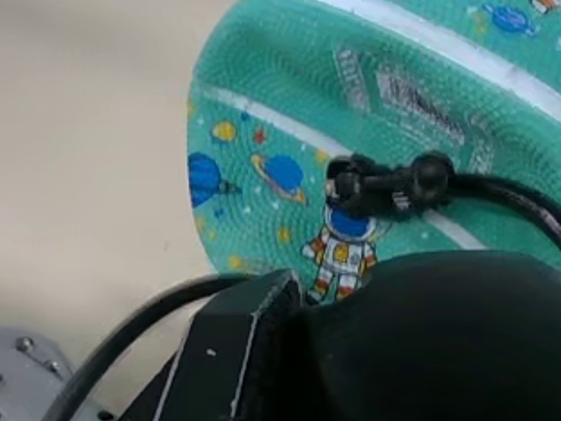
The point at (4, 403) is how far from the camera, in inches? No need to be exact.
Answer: 8 inches.
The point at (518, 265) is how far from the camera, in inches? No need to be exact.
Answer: 3 inches.
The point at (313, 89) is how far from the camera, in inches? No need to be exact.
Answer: 9 inches.
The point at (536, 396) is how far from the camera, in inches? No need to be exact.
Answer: 3 inches.
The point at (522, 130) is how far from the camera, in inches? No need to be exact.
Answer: 7 inches.
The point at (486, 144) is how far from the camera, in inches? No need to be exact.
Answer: 7 inches.
